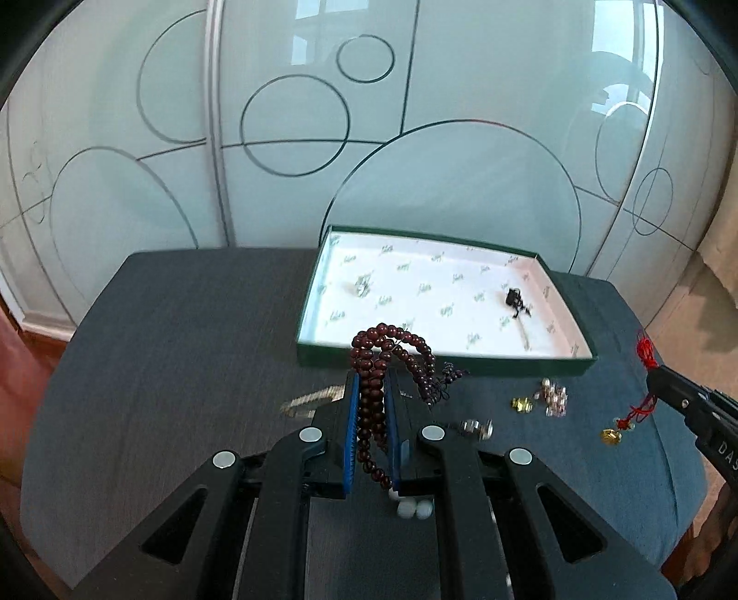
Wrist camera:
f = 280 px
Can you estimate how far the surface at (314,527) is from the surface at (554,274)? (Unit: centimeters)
50.7
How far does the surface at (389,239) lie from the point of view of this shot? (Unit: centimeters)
39.2
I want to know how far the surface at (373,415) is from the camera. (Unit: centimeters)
11.0
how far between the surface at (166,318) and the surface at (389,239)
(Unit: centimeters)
31.5
